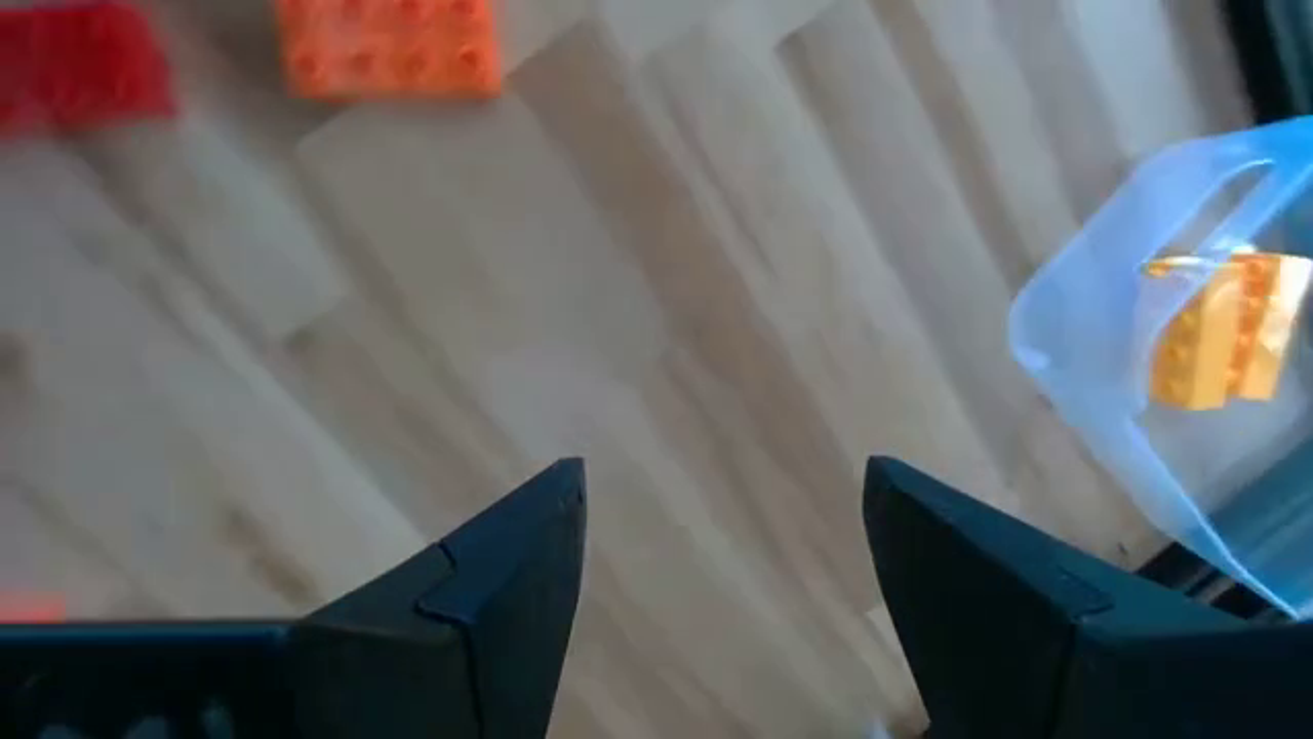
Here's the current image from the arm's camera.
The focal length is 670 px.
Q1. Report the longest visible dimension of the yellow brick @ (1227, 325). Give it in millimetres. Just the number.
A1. 57

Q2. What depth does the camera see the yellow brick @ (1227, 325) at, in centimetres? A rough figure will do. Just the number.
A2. 29

